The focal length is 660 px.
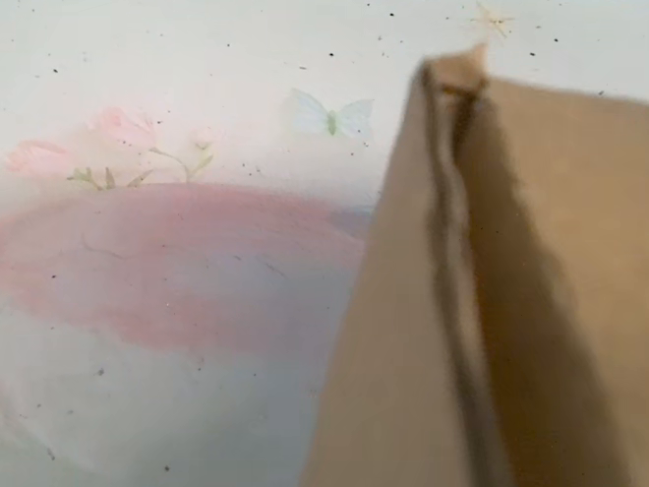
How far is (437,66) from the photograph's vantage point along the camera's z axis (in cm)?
6.3

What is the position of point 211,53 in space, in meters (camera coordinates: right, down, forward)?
(-0.057, -0.088, 0.327)

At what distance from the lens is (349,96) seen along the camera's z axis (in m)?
0.325

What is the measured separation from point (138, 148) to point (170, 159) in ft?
0.049

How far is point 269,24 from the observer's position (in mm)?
353

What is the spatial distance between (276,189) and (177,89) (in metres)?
0.074

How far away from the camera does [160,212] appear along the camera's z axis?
0.842 ft

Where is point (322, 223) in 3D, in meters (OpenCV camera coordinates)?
(-0.002, -0.007, 0.268)

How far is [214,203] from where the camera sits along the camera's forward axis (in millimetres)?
265

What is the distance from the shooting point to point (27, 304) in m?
0.221

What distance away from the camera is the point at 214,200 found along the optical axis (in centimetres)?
26.6

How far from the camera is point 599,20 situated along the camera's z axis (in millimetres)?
422

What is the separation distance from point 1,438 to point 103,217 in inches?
3.35

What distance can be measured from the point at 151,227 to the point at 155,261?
0.016m

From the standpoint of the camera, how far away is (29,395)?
0.660 ft

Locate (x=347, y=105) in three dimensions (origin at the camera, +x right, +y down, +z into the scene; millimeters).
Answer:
(10, -62, 320)

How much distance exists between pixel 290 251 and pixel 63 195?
0.297ft
